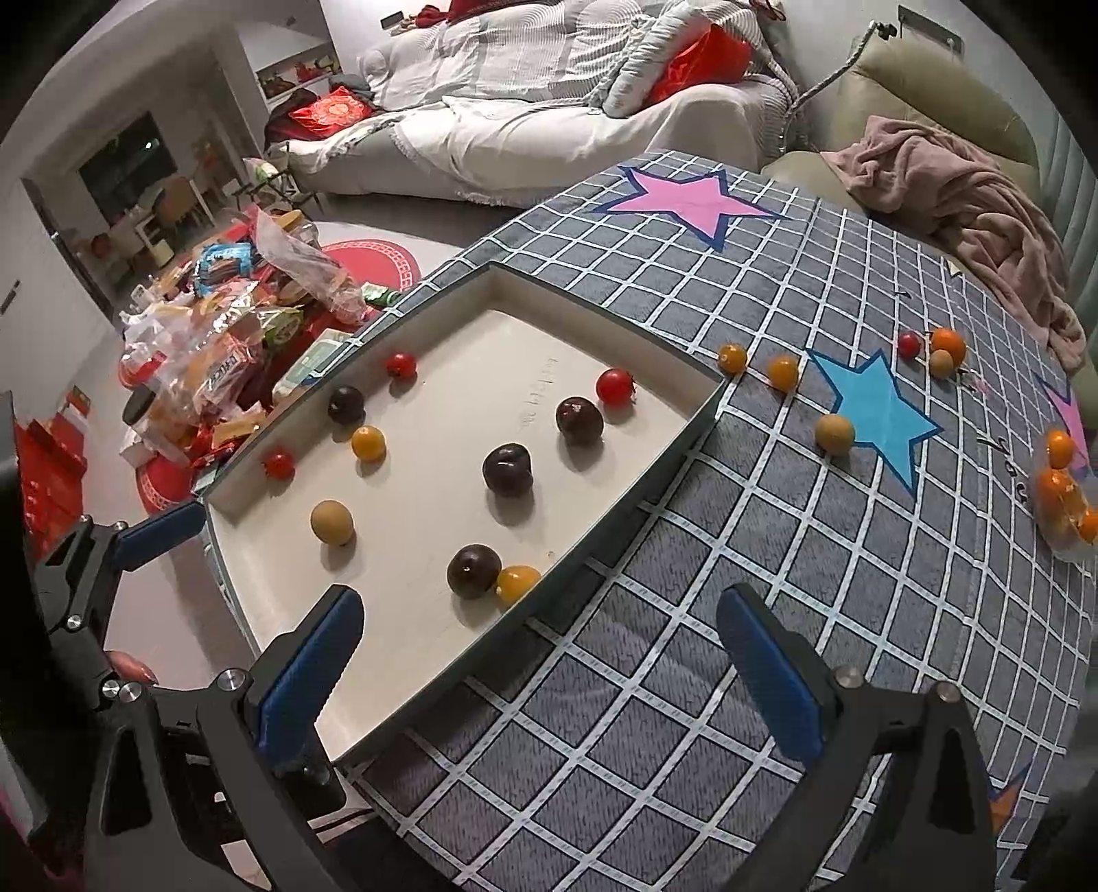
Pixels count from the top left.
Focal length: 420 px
**Question:** Compute the norm of the vector from the tray at <501, 345> to the pink star at <699, 202>. Use a full sentence.
**Answer:** A string stretched from the tray at <501, 345> to the pink star at <699, 202> would measure 32.5 cm.

**Question:** Compute the norm of the vector from the dark purple fruit at <474, 568> to the blue star at <886, 423>. Use a full sentence.
**Answer:** A string stretched from the dark purple fruit at <474, 568> to the blue star at <886, 423> would measure 29.1 cm.

**Question:** Estimate the distance between the camera and the blue star at <886, 423>. Use a full sentence.
**Answer:** Relative to the camera, the blue star at <886, 423> sits at a depth of 22.5 cm.

**Question:** distance from camera to the dark purple fruit at <474, 568>? Use a full sentence.
**Answer:** The range from the camera to the dark purple fruit at <474, 568> is 19.3 cm.

**Question:** Of the tray at <501, 345> and the pink star at <699, 202>, which sits deeper in the scene? Use a full sentence.
**Answer:** Of the tray at <501, 345> and the pink star at <699, 202>, the camera is farther from the pink star.

**Question:** I'm curious how wide the dark purple fruit at <474, 568> is. Use a full sentence.
**Answer:** The real width of the dark purple fruit at <474, 568> is roughly 2.3 cm.

